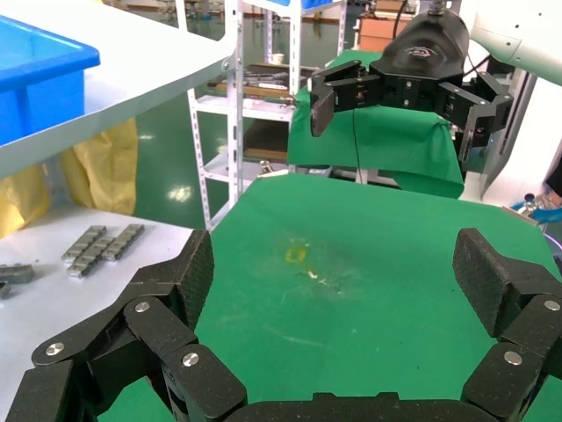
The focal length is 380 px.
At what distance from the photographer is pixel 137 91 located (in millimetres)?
459

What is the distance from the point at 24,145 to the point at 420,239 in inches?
24.36

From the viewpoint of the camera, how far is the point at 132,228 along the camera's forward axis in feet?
2.724

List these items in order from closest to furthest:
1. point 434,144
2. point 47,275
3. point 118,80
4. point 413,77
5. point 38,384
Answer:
1. point 38,384
2. point 413,77
3. point 118,80
4. point 47,275
5. point 434,144

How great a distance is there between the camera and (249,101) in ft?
5.496

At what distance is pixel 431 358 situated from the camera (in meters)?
0.487

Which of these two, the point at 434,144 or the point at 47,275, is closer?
the point at 47,275

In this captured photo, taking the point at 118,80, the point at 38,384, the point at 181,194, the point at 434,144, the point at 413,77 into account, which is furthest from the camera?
the point at 181,194

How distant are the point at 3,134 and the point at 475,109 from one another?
373mm

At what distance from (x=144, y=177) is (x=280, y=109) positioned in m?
1.217

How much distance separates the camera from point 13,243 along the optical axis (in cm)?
78.5

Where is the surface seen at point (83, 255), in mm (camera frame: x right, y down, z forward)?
(-368, 83, 738)

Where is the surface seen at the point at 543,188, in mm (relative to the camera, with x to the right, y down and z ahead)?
(1274, -109, 1758)

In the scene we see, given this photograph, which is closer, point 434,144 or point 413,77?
point 413,77

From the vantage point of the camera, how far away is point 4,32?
1.314 ft

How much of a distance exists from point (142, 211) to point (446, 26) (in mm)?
2043

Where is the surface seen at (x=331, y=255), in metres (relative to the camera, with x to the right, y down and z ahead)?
(0.089, 0.077, 0.662)

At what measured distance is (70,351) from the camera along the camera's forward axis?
0.094 m

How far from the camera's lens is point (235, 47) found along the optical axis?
2.196 ft

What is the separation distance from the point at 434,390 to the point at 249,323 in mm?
250

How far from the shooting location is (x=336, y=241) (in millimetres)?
699

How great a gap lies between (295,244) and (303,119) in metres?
1.116

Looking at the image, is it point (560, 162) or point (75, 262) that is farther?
point (560, 162)
